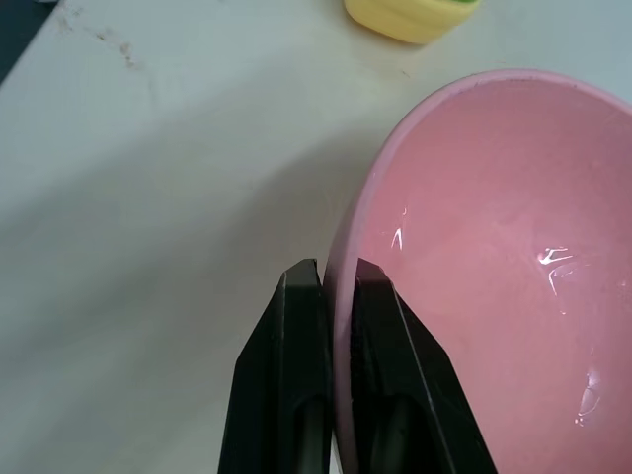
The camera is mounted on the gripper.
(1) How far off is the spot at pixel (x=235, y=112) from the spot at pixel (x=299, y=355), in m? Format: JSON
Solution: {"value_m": 0.140}
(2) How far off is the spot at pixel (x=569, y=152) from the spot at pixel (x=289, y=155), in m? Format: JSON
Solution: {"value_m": 0.108}
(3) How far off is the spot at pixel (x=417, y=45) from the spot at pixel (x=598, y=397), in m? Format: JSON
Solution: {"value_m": 0.179}
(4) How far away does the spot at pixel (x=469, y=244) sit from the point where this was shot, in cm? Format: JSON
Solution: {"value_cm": 14.1}
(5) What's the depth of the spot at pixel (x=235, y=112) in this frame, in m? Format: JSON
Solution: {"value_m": 0.174}
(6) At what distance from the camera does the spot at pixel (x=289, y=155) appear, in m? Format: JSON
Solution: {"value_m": 0.178}
